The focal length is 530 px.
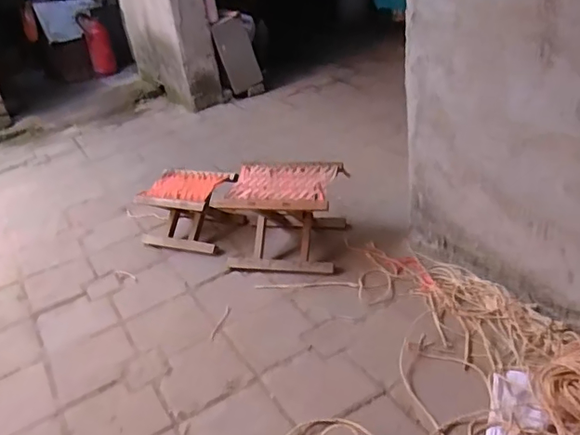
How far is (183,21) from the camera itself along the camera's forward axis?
2749 mm

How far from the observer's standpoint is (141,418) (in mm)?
1136

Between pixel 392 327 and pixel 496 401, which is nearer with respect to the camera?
pixel 496 401

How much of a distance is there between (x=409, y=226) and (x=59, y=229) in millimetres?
1266

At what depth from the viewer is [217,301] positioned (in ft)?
4.81

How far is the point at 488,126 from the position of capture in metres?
1.21

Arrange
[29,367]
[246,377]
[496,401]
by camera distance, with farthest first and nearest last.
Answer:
1. [29,367]
2. [246,377]
3. [496,401]

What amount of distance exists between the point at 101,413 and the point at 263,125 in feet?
5.99

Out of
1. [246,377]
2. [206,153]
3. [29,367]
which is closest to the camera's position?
[246,377]

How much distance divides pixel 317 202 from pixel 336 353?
1.298 ft

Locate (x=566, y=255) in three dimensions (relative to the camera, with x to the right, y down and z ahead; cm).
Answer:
(61.3, 8.3, 116.4)

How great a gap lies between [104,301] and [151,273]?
6.51 inches

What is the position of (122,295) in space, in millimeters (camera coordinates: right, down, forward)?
(-502, 232, 1572)

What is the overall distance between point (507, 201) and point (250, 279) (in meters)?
0.73

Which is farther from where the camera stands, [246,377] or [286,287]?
[286,287]

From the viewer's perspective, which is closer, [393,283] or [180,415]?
[180,415]

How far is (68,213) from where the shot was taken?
2.09 m

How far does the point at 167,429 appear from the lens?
43.53 inches

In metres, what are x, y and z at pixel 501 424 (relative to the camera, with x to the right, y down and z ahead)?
(0.418, 0.409, 1.040)

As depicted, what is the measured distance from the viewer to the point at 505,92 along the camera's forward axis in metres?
1.13

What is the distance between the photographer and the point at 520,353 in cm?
119.1

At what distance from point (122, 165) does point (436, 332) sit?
5.802ft

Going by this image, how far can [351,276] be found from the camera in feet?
4.88
